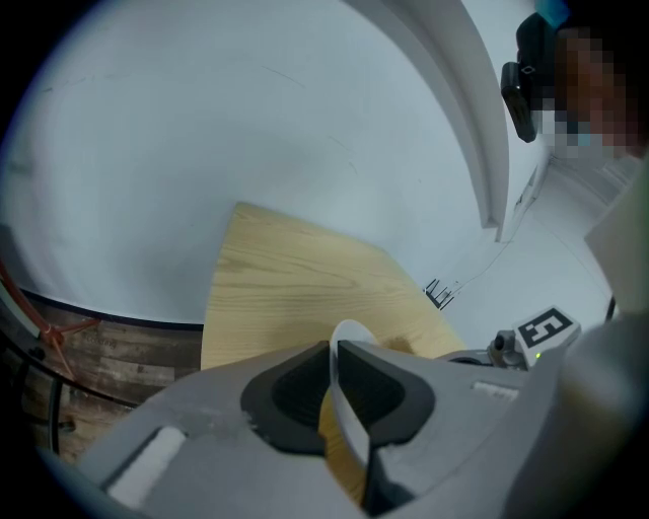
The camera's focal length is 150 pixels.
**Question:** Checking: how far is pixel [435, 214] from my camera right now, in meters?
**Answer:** Around 0.620 meters.

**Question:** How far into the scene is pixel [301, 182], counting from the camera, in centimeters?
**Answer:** Around 36.1 centimeters.

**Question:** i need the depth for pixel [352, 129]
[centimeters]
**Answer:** Around 30.7 centimeters.

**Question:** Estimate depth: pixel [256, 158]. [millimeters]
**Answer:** Around 285 millimeters.

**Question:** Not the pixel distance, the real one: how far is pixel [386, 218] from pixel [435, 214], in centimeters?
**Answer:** Around 30.8 centimeters.

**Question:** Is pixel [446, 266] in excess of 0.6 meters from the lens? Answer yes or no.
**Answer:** Yes.

